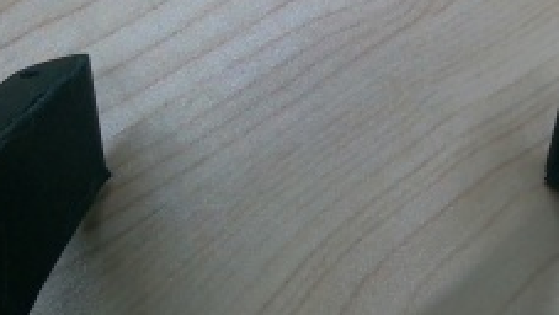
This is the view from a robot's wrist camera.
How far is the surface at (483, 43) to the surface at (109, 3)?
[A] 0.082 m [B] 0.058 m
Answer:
A
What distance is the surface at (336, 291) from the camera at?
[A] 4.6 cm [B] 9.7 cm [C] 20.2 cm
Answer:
B
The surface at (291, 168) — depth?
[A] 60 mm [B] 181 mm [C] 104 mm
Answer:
C
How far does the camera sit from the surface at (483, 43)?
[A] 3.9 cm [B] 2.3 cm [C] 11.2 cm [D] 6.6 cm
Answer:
C
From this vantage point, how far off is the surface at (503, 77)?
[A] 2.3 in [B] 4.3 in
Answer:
B
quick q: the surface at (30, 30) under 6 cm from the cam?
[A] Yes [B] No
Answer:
B
